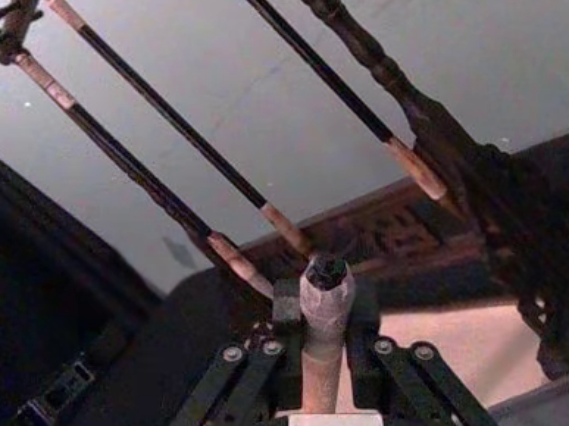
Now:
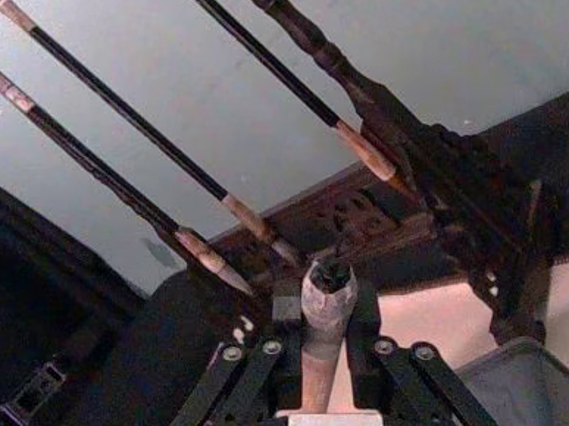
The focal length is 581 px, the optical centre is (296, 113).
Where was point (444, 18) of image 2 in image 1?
[491, 35]
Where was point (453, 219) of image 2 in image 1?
[505, 243]
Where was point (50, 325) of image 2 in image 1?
[67, 319]
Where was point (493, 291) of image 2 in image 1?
[541, 318]
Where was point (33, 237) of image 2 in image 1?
[55, 231]
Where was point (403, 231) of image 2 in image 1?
[446, 250]
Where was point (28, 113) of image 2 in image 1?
[69, 110]
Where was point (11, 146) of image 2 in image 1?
[39, 139]
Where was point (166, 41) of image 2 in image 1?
[204, 44]
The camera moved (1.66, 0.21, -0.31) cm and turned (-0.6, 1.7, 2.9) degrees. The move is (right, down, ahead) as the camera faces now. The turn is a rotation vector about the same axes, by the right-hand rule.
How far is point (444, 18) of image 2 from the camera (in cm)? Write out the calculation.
Same point in image 1: (491, 35)
Lens distortion: small
Without the rotation = (491, 35) rotated by (0.6, -1.7, -2.9) degrees = (468, 20)
Parallax in x = 468 − 444 = 24 px
Pixels from centre = 468 − 296 = 172 px
Depth = (focal length × move right − pixels from centre × move ahead) ÷ parallax = (581 × 1.66 − 172 × (-0.31)) ÷ 24 = (964.46 − (-53.32)) ÷ 24 = 1017.78 ÷ 24 = 42.4 cm
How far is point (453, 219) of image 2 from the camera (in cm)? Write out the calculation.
Same point in image 1: (505, 243)
Lens distortion: small
Without the rotation = (505, 243) rotated by (0.6, -1.7, -2.9) degrees = (491, 225)
Parallax in x = 491 − 453 = 38 px
Pixels from centre = 491 − 296 = 195 px
Depth = (focal length × move right − pixels from centre × move ahead) ÷ parallax = (581 × 1.66 − 195 × (-0.31)) ÷ 38 = (964.46 − (-60.45)) ÷ 38 = 1024.91 ÷ 38 = 27.0 cm
